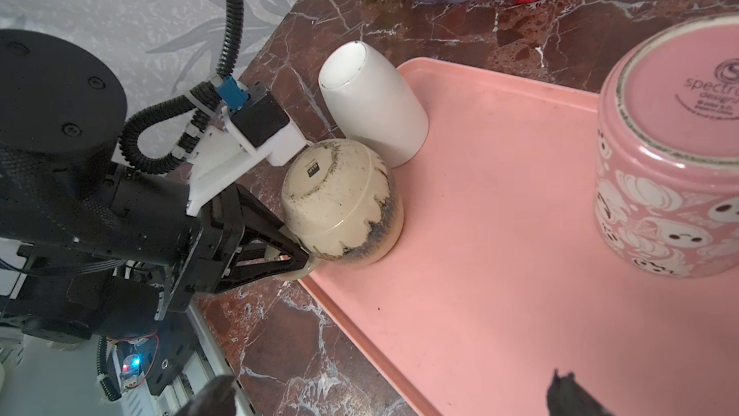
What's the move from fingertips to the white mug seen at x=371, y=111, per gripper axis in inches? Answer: 0.7 inches to the left, 0.5 inches up, 9.7 inches forward.
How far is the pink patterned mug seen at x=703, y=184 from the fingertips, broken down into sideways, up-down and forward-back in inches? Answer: 4.8 inches to the right, 1.2 inches up, 2.4 inches forward.
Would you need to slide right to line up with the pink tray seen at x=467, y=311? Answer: Yes.
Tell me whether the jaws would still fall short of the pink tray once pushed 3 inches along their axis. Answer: Yes.
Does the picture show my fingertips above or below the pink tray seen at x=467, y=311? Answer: Below.
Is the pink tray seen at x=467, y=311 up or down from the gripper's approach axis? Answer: Down.
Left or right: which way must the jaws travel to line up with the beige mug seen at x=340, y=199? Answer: Left.
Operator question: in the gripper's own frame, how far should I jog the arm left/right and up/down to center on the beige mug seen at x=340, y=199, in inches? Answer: 1.6 inches to the left, 1.4 inches down.
